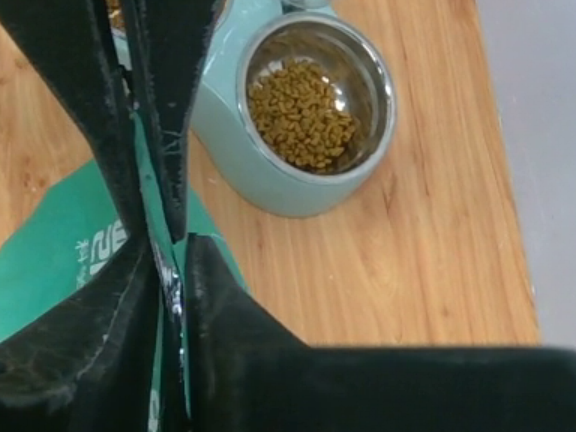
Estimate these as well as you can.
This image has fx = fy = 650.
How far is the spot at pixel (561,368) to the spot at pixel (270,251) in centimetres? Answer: 48.0 centimetres
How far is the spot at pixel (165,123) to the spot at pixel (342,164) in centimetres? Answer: 40.4 centimetres
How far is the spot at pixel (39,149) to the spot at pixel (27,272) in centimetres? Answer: 27.7 centimetres
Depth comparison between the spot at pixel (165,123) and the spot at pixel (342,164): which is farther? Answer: The spot at pixel (342,164)
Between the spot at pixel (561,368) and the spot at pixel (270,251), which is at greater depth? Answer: The spot at pixel (270,251)
